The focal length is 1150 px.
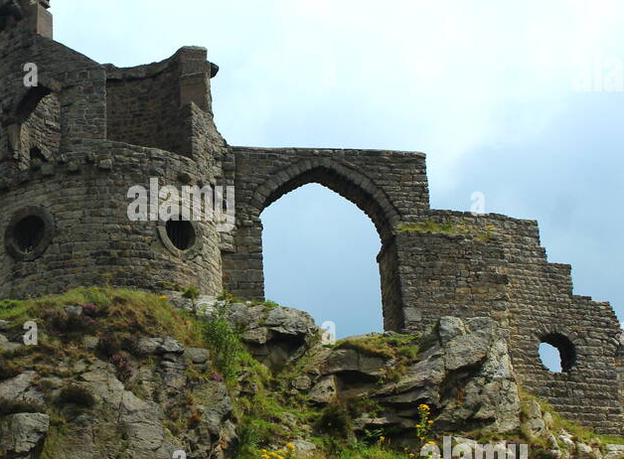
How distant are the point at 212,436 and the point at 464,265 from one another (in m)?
11.4

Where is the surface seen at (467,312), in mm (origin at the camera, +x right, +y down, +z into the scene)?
(4119, 2220, 31354)

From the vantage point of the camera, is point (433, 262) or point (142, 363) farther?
point (433, 262)

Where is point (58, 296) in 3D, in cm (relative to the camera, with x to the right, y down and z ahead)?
(-584, 154, 2604)

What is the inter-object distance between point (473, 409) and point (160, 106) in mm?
12646

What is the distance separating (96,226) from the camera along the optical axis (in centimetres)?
2781

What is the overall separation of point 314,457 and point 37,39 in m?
13.7

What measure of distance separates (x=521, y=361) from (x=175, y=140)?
36.7ft

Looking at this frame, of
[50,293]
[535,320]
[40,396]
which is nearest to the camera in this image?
[40,396]

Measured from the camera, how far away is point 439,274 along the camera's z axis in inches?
1249

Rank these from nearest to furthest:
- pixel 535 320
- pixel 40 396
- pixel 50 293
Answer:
pixel 40 396, pixel 50 293, pixel 535 320

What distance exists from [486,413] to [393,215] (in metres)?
8.63

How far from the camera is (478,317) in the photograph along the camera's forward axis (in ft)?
93.2

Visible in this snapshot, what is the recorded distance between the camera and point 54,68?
96.6 ft

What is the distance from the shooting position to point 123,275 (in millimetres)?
27613

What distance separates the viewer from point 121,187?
28220mm

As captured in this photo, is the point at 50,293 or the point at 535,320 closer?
the point at 50,293

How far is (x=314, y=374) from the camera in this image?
86.1ft

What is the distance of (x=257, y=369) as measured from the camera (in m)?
25.9

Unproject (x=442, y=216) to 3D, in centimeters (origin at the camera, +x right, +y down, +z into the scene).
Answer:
(359, -37, 3257)

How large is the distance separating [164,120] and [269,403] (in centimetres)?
1004

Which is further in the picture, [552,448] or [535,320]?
[535,320]

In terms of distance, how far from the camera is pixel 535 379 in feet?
105
